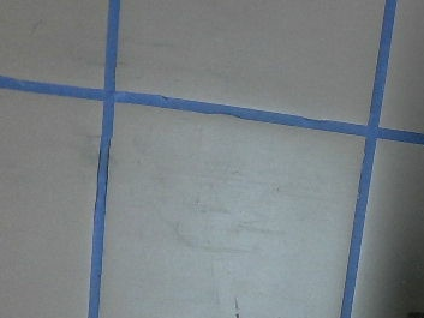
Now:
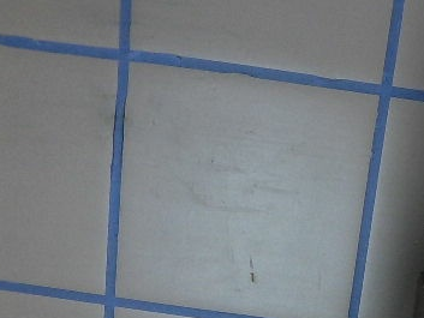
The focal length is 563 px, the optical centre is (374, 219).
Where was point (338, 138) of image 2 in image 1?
[324, 179]
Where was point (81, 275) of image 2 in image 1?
[62, 316]
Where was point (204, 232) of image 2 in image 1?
[189, 272]
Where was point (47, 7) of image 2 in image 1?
[32, 48]
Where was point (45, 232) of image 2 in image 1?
[26, 272]
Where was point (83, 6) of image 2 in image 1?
[68, 47]
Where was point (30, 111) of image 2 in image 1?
[13, 150]
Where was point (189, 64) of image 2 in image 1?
[174, 105]
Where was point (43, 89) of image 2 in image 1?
[27, 129]
